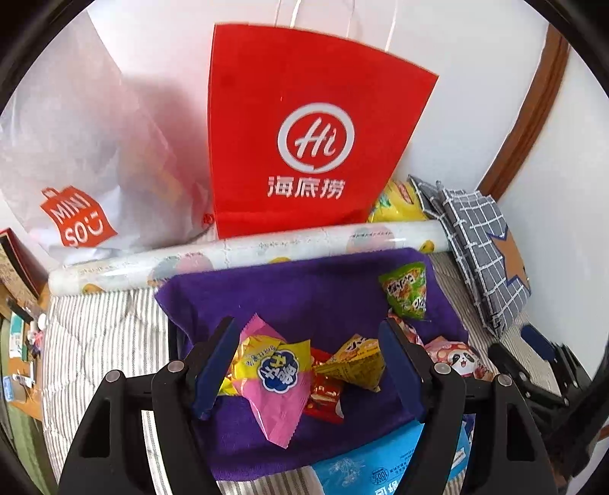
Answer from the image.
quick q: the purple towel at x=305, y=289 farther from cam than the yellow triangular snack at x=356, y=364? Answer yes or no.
Yes.
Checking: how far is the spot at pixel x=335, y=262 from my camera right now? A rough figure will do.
~288 mm.
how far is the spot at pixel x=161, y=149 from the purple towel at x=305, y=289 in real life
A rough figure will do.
~242 mm.
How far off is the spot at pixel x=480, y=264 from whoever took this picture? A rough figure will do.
~307 mm.
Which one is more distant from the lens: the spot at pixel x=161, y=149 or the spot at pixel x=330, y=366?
The spot at pixel x=161, y=149.
